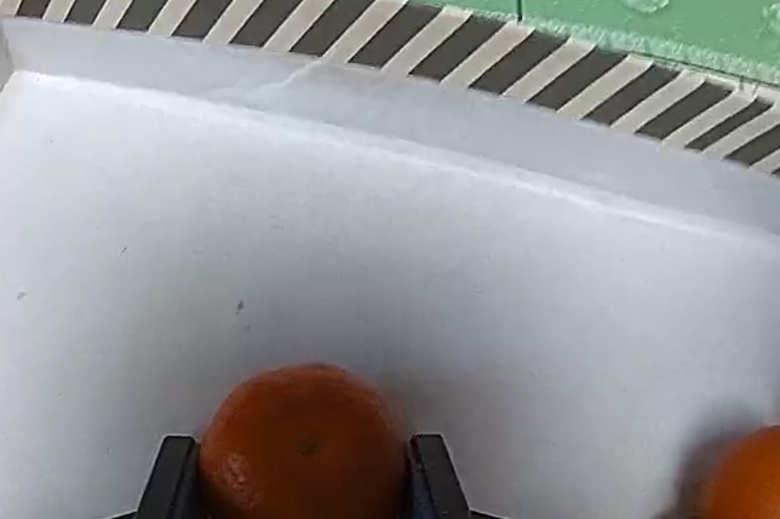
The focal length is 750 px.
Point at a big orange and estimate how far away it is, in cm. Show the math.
Position in the image: (299, 451)
Endpoints: (201, 479), (403, 457)
Apparent size = sqrt((403 - 201)**2 + (479 - 457)**2) = 203 px
True size ~ 3.1 cm
Distance = focal length * true size / apparent size = 750 * 3.1 / 203 = 11.5 cm
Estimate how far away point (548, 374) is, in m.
0.139
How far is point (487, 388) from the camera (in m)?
0.137
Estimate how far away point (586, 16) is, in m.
0.199
